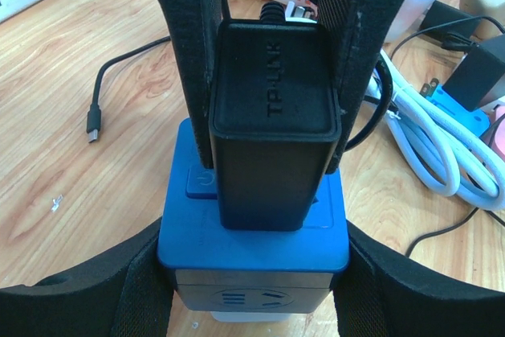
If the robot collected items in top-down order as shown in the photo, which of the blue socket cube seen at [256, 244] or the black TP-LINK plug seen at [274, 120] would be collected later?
The blue socket cube.

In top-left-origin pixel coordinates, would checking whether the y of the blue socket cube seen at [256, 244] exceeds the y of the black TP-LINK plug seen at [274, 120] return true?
Yes.

